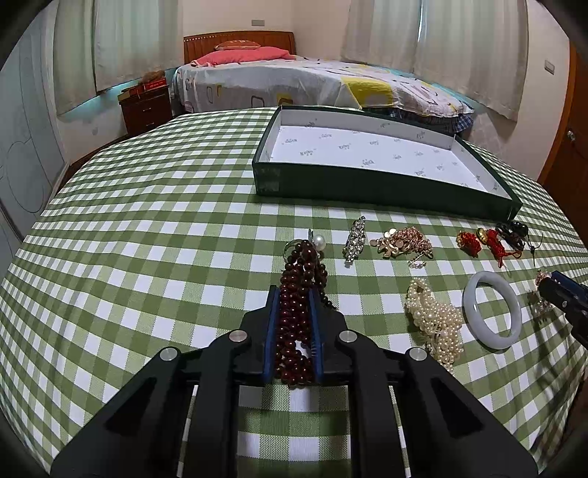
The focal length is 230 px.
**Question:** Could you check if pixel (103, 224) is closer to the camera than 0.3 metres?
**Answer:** Yes.

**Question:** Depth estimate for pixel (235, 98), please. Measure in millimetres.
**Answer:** Approx. 877 millimetres.

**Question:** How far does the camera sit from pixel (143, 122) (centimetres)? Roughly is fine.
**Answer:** Approx. 146 centimetres.

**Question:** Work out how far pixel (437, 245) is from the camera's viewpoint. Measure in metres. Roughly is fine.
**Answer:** Approx. 0.17 metres.

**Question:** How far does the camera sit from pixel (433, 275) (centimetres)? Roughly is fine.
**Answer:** Approx. 15 centimetres.

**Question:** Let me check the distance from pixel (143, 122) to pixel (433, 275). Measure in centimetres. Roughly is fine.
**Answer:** Approx. 219 centimetres.

